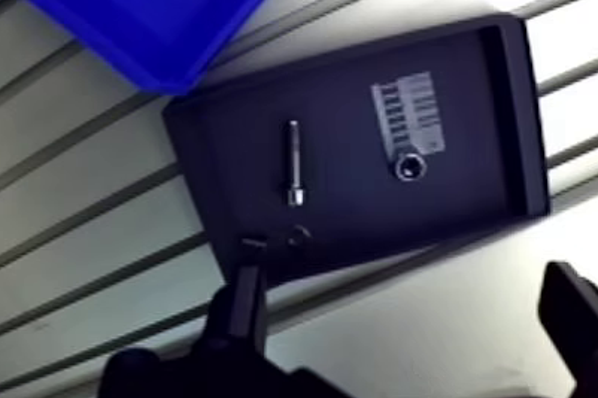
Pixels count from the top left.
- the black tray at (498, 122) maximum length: 21 cm.
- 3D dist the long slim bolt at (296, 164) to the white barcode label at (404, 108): 7 cm.
